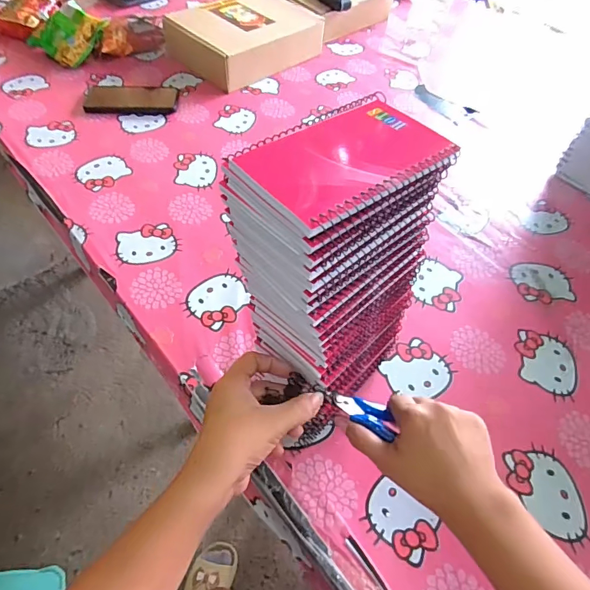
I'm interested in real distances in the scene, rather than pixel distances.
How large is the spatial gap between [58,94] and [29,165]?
224mm

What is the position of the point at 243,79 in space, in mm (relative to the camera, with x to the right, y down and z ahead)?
(-102, -425, 846)

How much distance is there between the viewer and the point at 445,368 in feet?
1.688

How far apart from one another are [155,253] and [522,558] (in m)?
0.517

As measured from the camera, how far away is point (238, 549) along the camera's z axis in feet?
3.690

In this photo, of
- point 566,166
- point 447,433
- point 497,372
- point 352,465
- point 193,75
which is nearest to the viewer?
point 447,433

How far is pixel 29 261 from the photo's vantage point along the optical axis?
1.572 meters

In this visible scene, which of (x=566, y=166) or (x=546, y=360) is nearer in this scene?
(x=546, y=360)

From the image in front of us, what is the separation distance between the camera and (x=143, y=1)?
3.441ft

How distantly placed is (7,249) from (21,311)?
8.80 inches

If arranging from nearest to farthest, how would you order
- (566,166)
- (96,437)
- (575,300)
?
(575,300) → (566,166) → (96,437)

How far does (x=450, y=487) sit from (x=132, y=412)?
1220mm

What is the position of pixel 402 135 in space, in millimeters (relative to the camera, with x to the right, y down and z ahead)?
(74, -110, 295)

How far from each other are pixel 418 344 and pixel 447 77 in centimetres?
72.0

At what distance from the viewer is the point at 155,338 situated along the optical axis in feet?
1.688

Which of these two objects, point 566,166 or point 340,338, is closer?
point 340,338

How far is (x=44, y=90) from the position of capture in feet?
2.680

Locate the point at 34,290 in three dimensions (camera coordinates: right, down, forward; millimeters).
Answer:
(-956, -17, 1576)

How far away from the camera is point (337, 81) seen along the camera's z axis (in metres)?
0.910

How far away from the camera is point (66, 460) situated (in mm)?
1251

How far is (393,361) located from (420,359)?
0.109 feet

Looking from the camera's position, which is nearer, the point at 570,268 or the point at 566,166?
the point at 570,268

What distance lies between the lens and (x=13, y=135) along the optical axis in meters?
0.721
